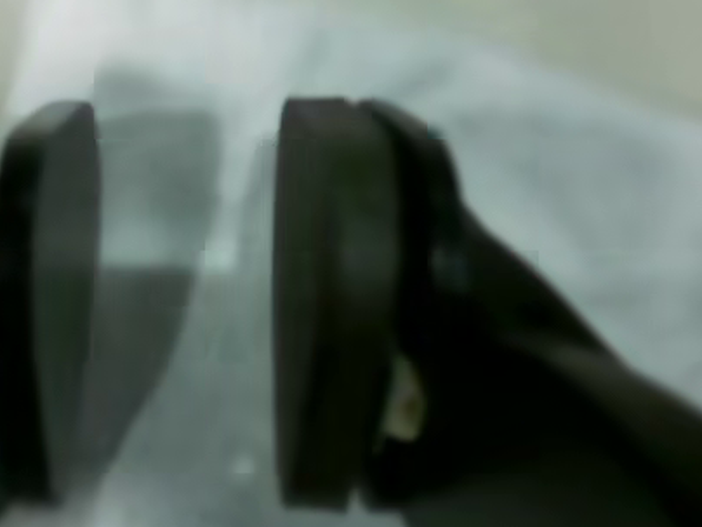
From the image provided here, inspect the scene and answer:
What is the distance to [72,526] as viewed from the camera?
0.449 feet

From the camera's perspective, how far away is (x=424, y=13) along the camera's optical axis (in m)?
0.153

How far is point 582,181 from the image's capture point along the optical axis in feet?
0.551

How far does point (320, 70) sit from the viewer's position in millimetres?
146

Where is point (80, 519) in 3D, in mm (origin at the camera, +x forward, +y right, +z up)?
(137, -40, -38)

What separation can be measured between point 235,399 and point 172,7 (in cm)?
6.0

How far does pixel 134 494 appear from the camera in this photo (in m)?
0.140

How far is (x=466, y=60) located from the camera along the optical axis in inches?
6.17

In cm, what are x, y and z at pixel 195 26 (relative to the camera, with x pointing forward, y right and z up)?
(13.8, -2.3, 3.5)

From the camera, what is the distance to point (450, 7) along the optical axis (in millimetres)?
155

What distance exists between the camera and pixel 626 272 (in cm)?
17.3

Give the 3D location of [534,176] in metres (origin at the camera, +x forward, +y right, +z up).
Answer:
(0.164, 0.030, 0.015)

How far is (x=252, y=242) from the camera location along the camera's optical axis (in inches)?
5.67

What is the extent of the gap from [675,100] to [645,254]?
2.8 cm
